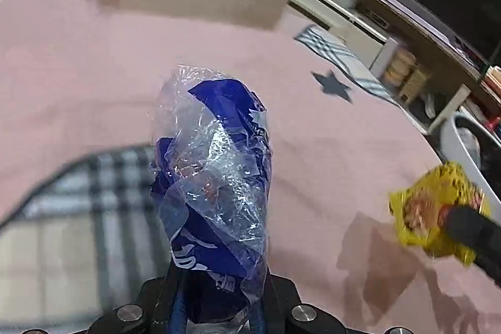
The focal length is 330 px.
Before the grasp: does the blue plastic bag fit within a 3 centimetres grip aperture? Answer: nope
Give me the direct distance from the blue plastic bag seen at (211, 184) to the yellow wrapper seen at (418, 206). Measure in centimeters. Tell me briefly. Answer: About 12.8 centimetres, straight-line.
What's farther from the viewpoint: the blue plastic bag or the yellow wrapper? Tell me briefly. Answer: The yellow wrapper, by depth.
